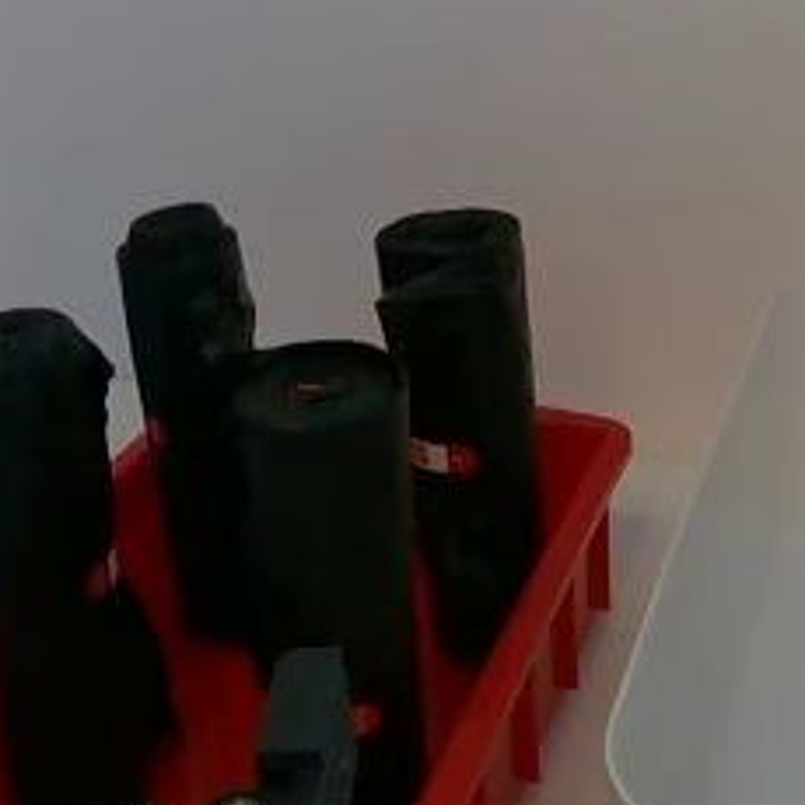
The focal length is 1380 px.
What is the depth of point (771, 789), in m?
0.436
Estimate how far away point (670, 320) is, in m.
0.601
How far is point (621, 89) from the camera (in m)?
0.566
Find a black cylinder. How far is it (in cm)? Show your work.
Pixel: (320, 414)
Opposite edges: (250, 617), (414, 607)
Span in pixels = √((414 − 250)² + (617 − 607)²) = 164 px
Actual span ≈ 4.2 cm
Distance = focal length × actual span ÷ span in pixels = 1380 × 4.2 ÷ 164 = 35.3 cm
